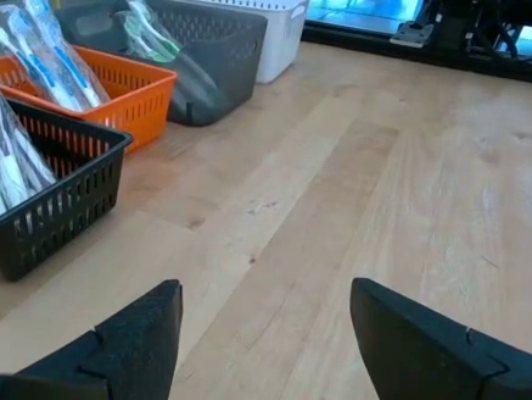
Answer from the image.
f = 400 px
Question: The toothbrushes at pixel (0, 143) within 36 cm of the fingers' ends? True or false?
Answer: true

